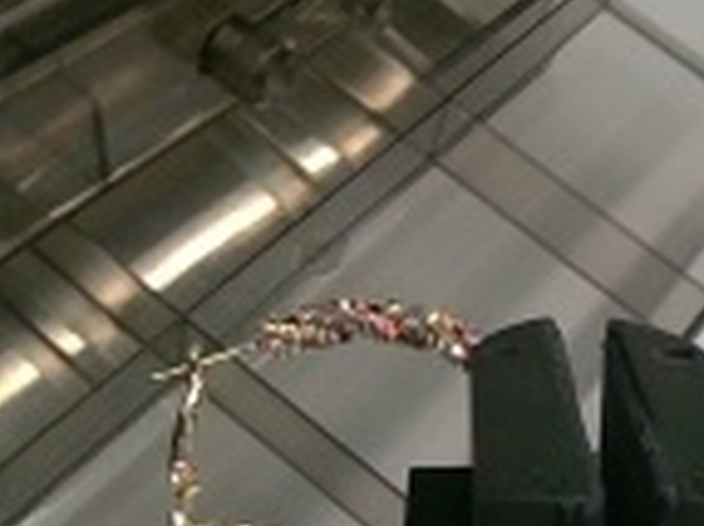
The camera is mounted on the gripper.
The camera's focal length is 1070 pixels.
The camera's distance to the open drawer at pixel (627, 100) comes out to 302 mm.
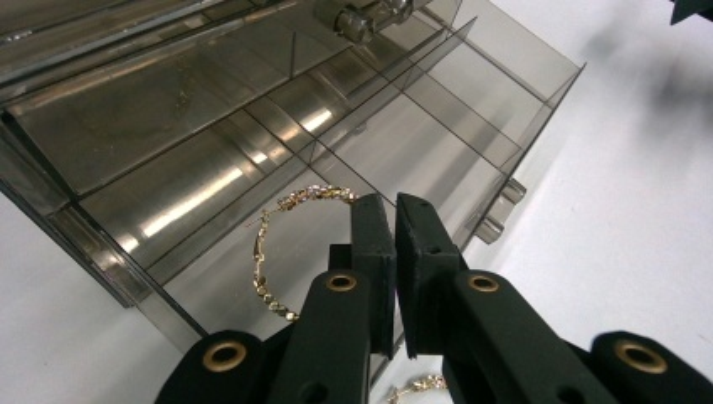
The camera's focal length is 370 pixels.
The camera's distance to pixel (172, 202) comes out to 172 mm.
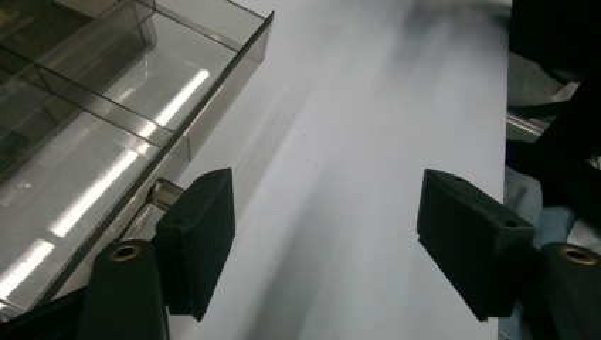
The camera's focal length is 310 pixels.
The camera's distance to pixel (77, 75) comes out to 158 mm.
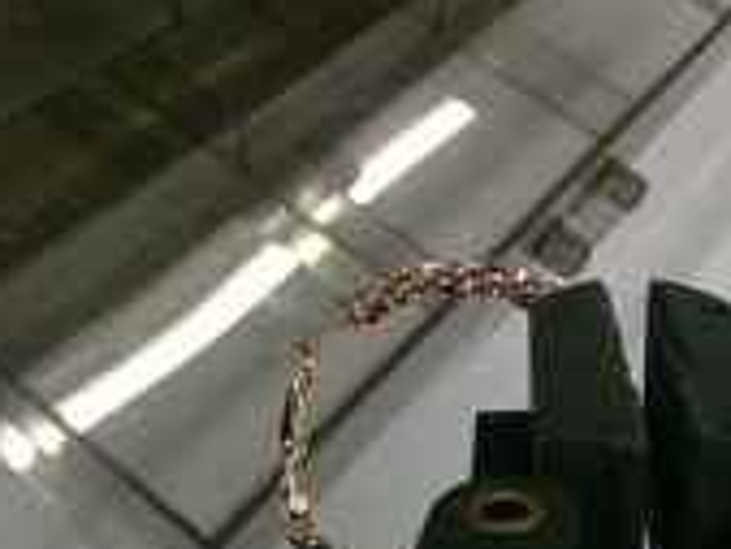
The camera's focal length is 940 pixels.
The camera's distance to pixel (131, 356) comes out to 243 mm.
